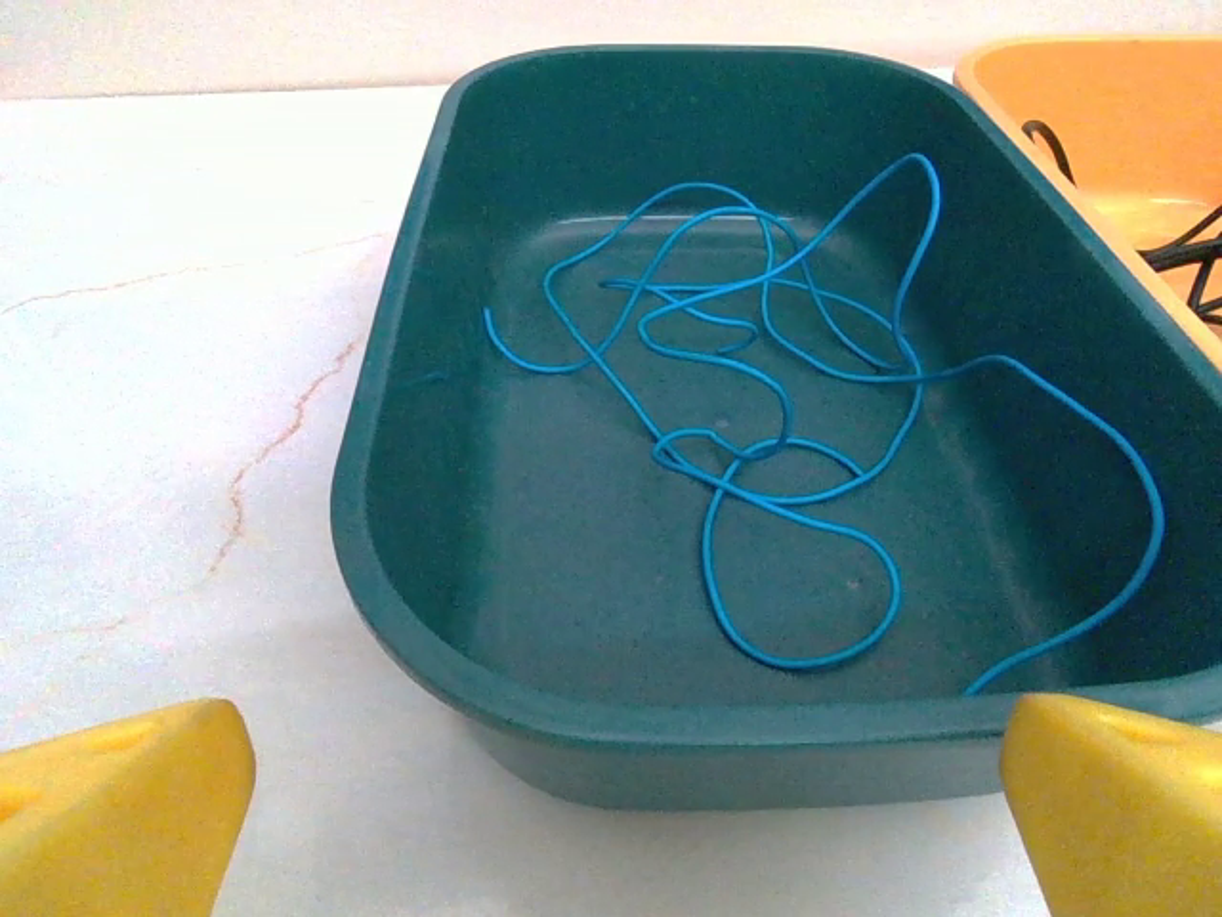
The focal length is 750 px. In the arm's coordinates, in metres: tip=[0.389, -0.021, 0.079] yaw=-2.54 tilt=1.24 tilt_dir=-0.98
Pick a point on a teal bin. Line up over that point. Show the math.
Teal bin: at (516, 543)
Where the gripper would land: (624, 744)
Gap right in the image ≈ -0.025 m
Gap up in the image ≈ 0.078 m
Image right, in the arm's axes = (cos(yaw), sin(yaw)) = (cos(-2.54), sin(-2.54)) = (-0.824, -0.566)
Image up, in the arm's axes = (-sin(yaw), cos(yaw)) = (0.566, -0.824)
Move = gap right * image right + gap up * image up = -0.025 * (-0.824, -0.566) + 0.078 * (0.566, -0.824) = (0.065, -0.050) m
Goal = tip + move = (0.389, -0.021) + (0.065, -0.050) = (0.454, -0.071) m
Length of the move = sqrt(0.065^2 + (-0.050)^2) = 0.082 m
Lined up before the move (within 0.02 m)? 0.082 >= 0.02, so no
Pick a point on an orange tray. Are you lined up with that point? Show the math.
Orange tray: at (1131, 104)
Where the gripper would land: (624, 744)
Gap right in the image ≈ 0.199 m
Gap up in the image ≈ 0.258 m
Image right, in the arm's axes = (cos(yaw), sin(yaw)) = (cos(-2.54), sin(-2.54)) = (-0.824, -0.566)
Image up, in the arm's axes = (-sin(yaw), cos(yaw)) = (0.566, -0.824)
Move = gap right * image right + gap up * image up = 0.199 * (-0.824, -0.566) + 0.258 * (0.566, -0.824) = (-0.018, -0.325) m
Goal = tip + move = (0.389, -0.021) + (-0.018, -0.325) = (0.371, -0.346) m
Length of the move = sqrt((-0.018)^2 + (-0.325)^2) = 0.325 m
Lined up (within 0.02 m)? 0.325 >= 0.02, so no
